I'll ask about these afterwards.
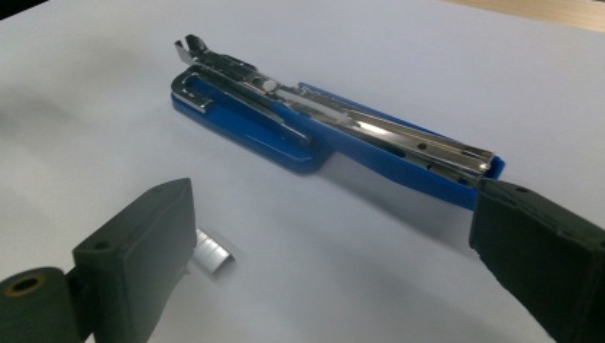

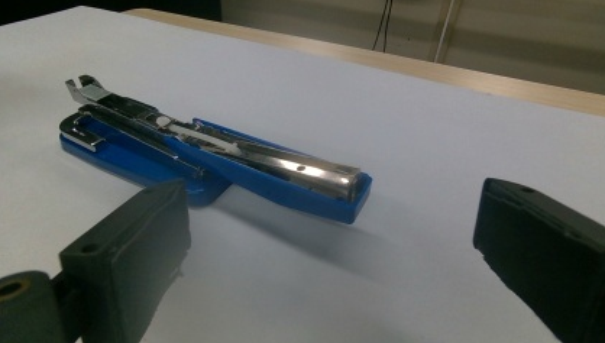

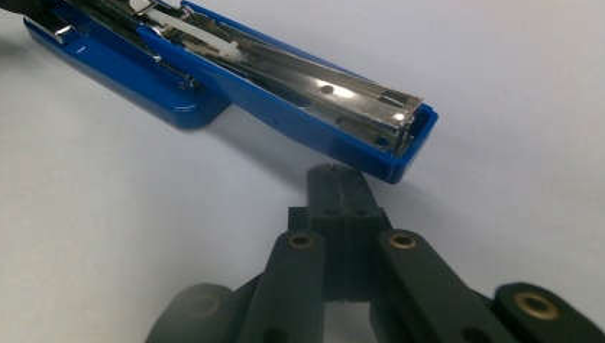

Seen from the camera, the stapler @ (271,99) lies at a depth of 0.100 meters.
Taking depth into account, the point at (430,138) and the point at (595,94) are 0.081 meters apart.
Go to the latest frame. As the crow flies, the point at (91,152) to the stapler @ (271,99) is 0.085 meters.
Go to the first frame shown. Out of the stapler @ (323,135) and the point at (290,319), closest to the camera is the point at (290,319).
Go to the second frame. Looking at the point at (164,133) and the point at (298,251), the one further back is the point at (164,133).
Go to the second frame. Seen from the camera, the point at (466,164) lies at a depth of 0.206 meters.
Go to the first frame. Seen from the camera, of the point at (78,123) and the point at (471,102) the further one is the point at (78,123).
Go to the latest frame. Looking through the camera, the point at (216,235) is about 0.110 meters away.
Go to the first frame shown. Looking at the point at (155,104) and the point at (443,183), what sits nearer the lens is the point at (443,183).
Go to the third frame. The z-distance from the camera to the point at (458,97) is 0.141 meters.
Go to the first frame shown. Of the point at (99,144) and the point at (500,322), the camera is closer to the point at (500,322).
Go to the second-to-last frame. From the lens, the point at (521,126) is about 0.239 meters away.
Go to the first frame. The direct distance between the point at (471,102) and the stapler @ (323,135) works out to 0.109 meters.
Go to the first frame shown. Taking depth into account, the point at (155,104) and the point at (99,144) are 0.048 meters apart.
